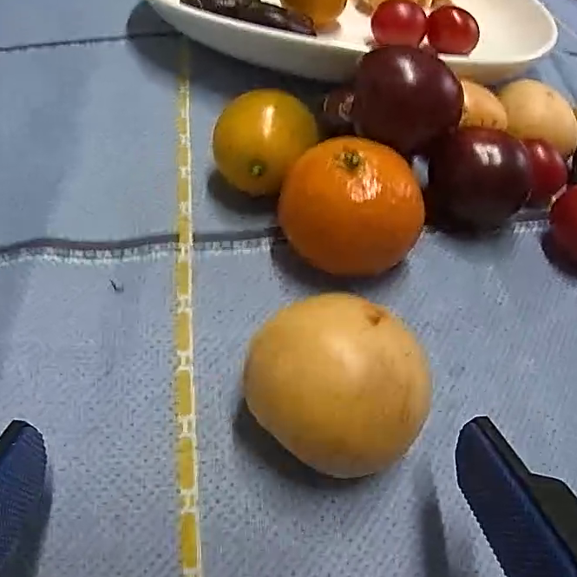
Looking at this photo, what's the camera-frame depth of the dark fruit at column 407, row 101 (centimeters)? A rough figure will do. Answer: 16 centimeters
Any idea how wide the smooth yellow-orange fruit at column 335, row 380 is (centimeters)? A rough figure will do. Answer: 4 centimeters
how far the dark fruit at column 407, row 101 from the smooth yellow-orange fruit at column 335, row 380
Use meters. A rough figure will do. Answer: 0.10 meters
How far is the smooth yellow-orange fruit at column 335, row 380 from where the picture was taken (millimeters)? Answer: 111 millimeters
